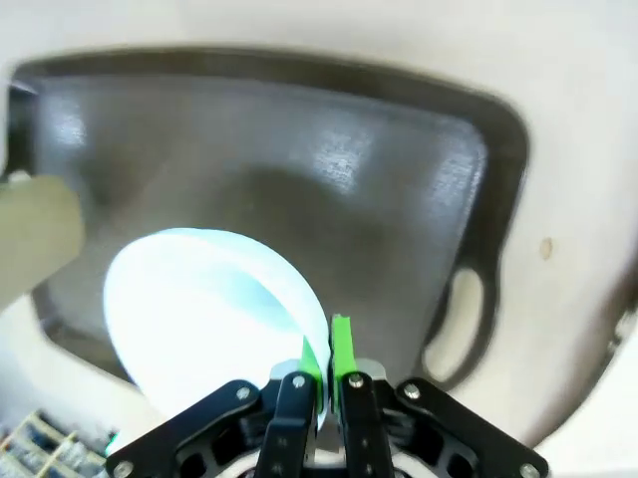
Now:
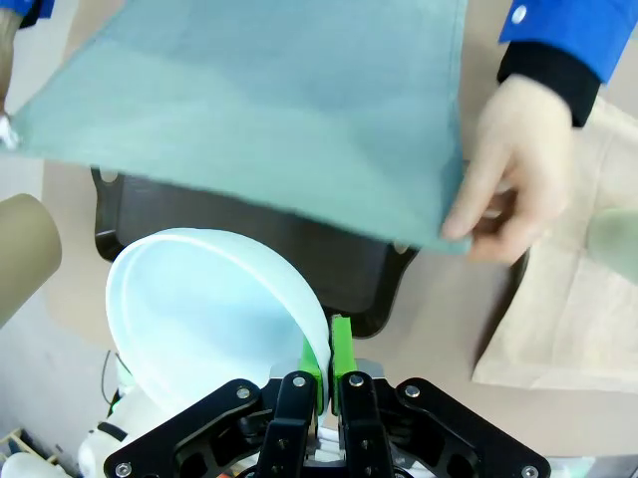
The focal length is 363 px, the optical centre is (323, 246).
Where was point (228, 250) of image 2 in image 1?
moved
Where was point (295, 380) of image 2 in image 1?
on the gripper
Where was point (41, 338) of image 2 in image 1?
hidden
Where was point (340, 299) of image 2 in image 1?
hidden
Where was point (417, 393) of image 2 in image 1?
on the gripper
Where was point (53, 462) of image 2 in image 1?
[73, 439]
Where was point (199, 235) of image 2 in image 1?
moved
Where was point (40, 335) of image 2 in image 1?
hidden
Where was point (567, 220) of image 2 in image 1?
out of view
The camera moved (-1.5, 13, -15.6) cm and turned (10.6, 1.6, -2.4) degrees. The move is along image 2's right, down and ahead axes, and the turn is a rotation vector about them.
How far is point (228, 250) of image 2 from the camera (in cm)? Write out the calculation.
Match in image 1: it moved, so can't triangulate
Estimated depth ≈ 12.2 cm
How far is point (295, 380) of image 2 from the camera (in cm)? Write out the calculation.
Match in image 1: it moves with the camera, so can't triangulate
Estimated depth ≈ 10.4 cm
